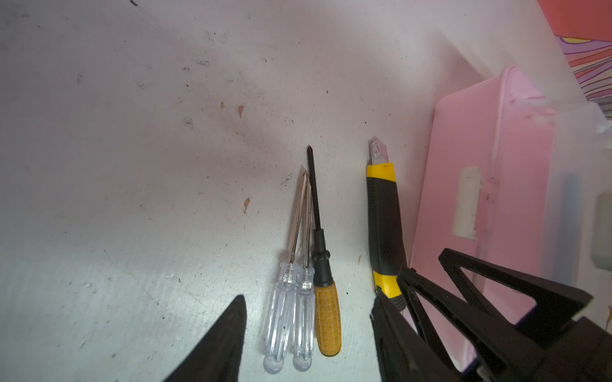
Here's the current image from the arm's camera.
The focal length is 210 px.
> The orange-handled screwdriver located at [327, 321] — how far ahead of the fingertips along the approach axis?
4.8 centimetres
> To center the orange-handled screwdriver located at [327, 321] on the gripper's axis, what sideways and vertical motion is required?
Right 1.7 centimetres; down 8.0 centimetres
